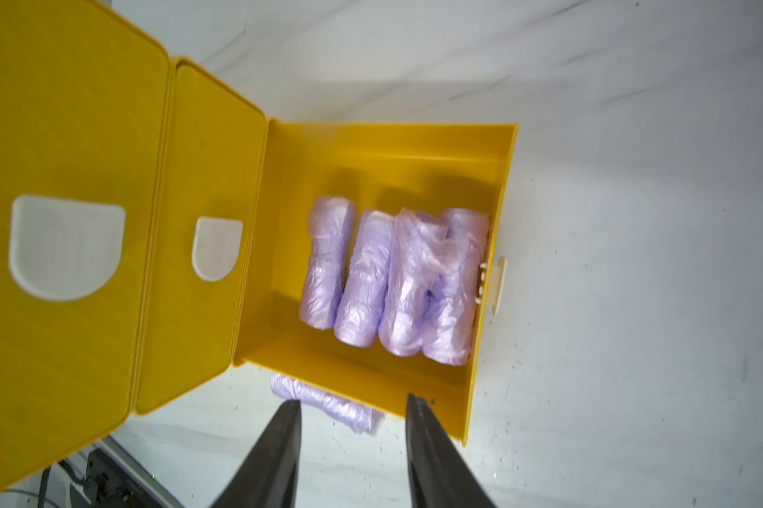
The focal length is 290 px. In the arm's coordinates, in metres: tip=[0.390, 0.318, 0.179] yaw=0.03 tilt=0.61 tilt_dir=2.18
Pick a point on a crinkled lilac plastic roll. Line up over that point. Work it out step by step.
Crinkled lilac plastic roll: at (333, 211)
Going straight down, the gripper lands at: (416, 333)
Offset right in the picture ≈ -0.066 m
Offset up in the picture ≈ 0.086 m
Picture right, in the arm's axes = (cos(yaw), sin(yaw)) = (cos(0.03), sin(0.03)) = (1.000, 0.030)
Picture up, in the arm's axes = (-sin(yaw), cos(yaw)) = (-0.030, 1.000)
Move = offset right × picture right + offset up × picture up = -0.066 × (1.000, 0.030) + 0.086 × (-0.030, 1.000) = (-0.069, 0.084) m
New position = tip + move = (0.390, 0.318) + (-0.069, 0.084) = (0.321, 0.402) m
Length of the move = √((-0.069)² + 0.084²) = 0.109 m
Lined up before the move (within 0.02 m)? 0.109 ≥ 0.02, so no
